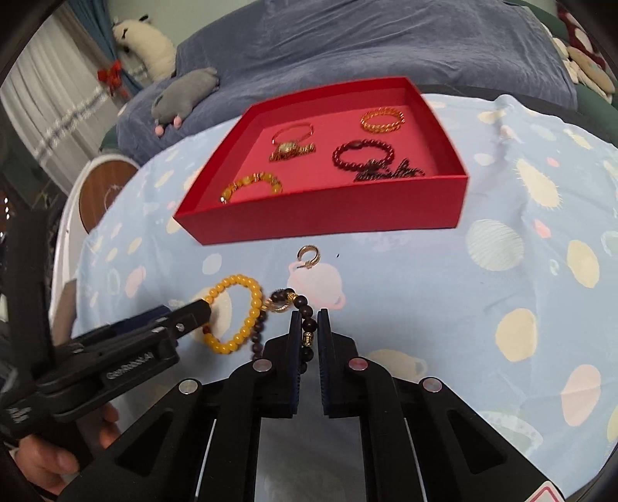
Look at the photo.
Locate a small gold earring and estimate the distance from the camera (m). 309,255, 0.186 m
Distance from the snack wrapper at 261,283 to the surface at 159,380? not in the image
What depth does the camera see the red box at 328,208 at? 0.164 m
